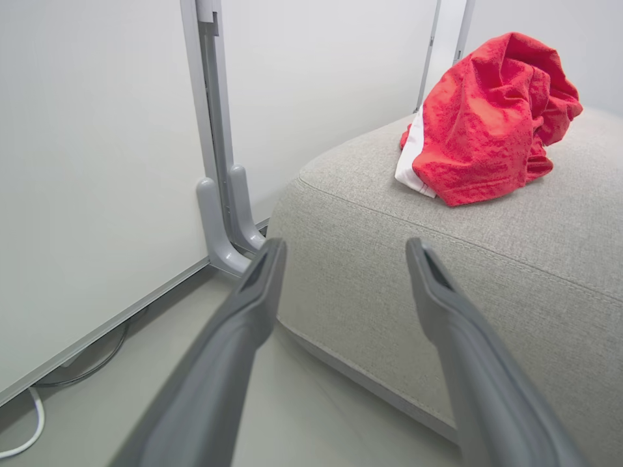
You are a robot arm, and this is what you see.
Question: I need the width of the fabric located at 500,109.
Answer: 14.2 cm or so.

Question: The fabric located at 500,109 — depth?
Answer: Roughly 31.1 cm.

